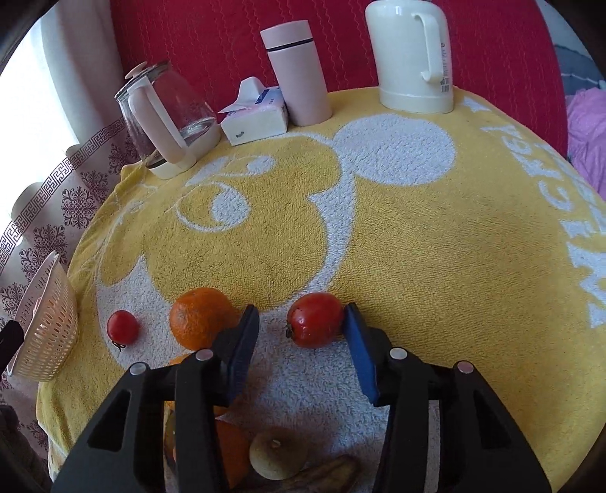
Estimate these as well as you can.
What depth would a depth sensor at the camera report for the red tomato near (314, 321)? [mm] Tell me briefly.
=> Roughly 105 millimetres.
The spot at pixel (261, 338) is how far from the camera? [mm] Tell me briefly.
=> Estimated at 127 millimetres.
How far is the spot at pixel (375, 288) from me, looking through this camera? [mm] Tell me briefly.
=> I'd say 128 millimetres.
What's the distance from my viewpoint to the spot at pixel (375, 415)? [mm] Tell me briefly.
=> 86 millimetres or so.
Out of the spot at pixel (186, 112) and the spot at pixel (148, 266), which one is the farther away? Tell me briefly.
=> The spot at pixel (186, 112) is further.
